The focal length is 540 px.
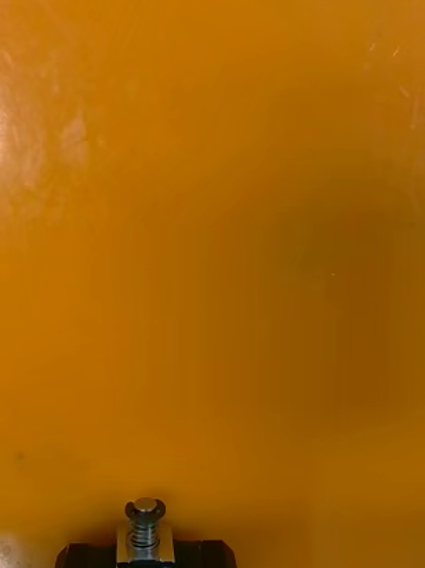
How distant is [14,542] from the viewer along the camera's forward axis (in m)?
0.094

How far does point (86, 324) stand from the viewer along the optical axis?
0.089 m

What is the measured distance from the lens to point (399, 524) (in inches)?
4.13

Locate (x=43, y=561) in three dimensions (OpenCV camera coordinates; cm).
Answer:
(-3.1, 5.1, 9.5)

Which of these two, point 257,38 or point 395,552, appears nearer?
point 257,38

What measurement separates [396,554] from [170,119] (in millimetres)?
91

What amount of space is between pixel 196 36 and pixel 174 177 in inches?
0.83

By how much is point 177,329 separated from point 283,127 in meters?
0.037

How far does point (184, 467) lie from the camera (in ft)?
0.315

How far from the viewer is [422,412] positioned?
0.101m

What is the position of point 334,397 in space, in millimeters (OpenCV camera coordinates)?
(21, 20, 98)

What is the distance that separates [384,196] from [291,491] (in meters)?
0.054

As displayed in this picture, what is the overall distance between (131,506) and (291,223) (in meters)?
0.057

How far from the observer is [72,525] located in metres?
0.095

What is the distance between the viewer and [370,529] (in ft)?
0.342

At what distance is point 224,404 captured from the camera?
9.5 cm

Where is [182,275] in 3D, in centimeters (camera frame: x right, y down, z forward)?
(-0.5, -0.1, 9.0)

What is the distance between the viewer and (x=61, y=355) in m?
0.089

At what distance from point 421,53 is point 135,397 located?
2.83 inches

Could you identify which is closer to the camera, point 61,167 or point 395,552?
point 61,167
